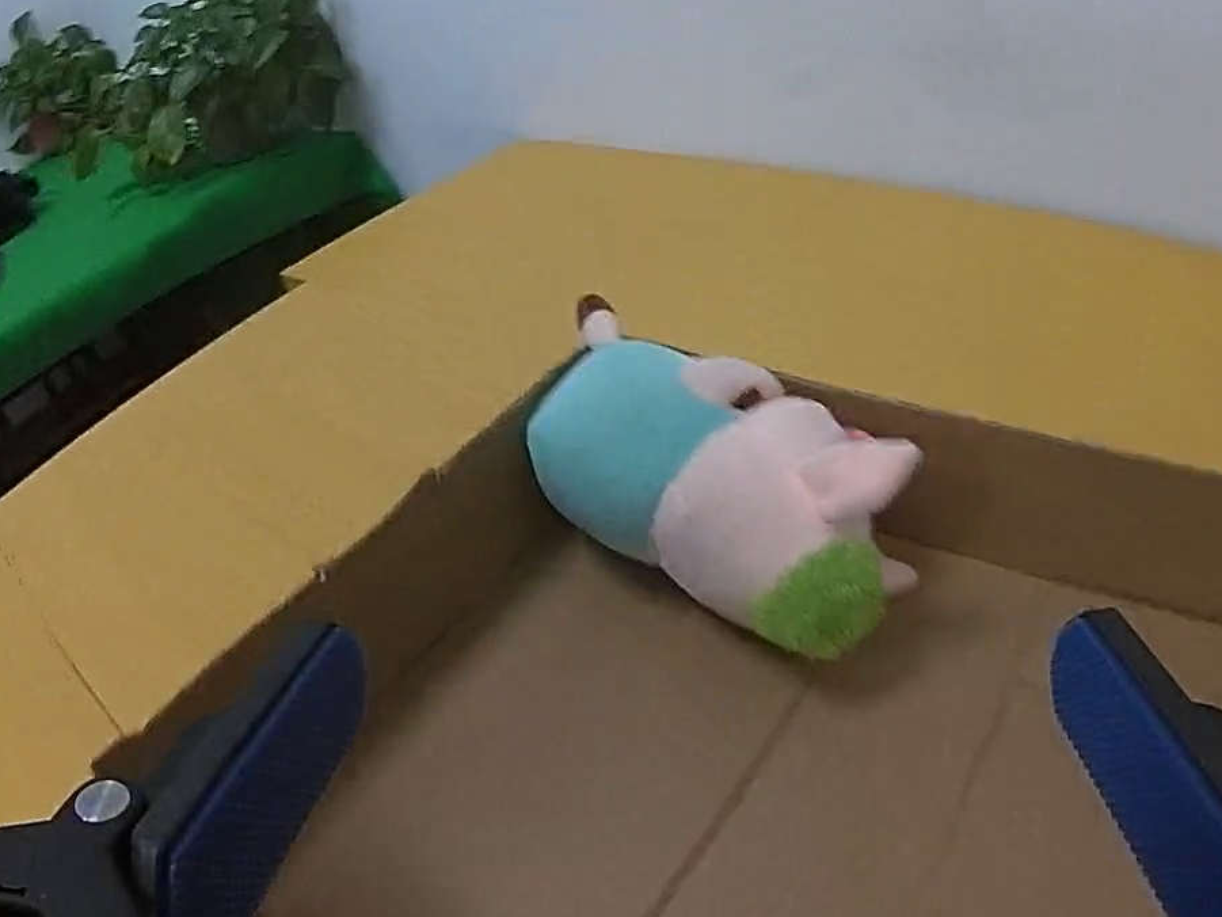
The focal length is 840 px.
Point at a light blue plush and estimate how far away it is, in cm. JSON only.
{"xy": [616, 427], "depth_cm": 37.1}
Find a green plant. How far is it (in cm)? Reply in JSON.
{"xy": [239, 67], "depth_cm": 99.3}
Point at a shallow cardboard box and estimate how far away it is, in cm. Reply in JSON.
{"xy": [638, 900], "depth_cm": 26.8}
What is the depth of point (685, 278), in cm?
67.6
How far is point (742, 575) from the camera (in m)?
0.33
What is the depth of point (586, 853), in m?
0.29
